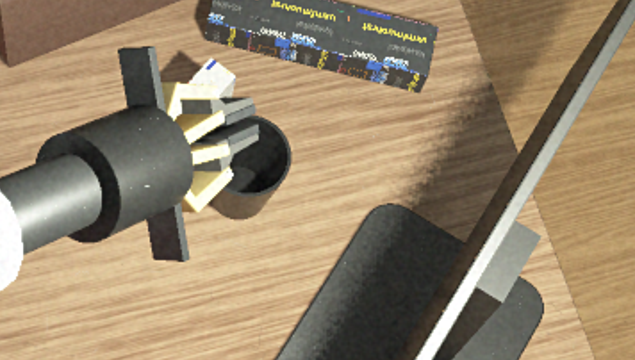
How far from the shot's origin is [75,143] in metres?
0.769

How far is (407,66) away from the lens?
1302 mm

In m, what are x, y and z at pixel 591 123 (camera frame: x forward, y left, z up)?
(2.027, -0.365, 0.075)

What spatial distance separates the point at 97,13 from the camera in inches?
50.40

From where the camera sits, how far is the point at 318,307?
1.242 m

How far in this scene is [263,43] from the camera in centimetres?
131.0

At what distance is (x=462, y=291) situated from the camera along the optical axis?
0.839 metres

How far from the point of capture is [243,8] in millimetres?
1302

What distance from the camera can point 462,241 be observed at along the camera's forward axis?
129.1 centimetres
